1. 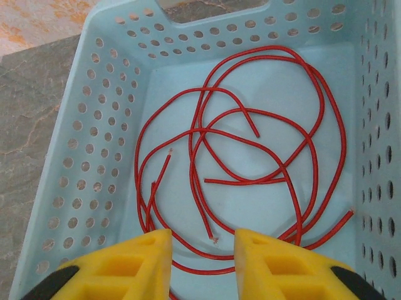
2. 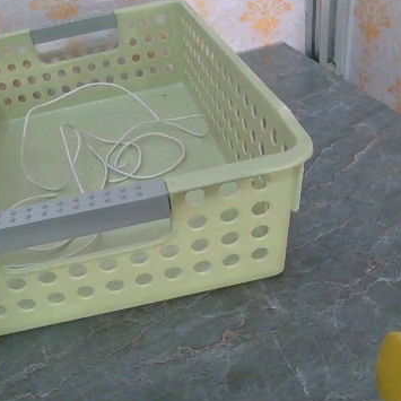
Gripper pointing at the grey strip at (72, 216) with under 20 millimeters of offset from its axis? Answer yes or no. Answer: No.
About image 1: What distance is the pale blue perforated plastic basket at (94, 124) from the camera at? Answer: About 203 millimeters.
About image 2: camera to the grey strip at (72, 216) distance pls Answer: About 172 millimeters.
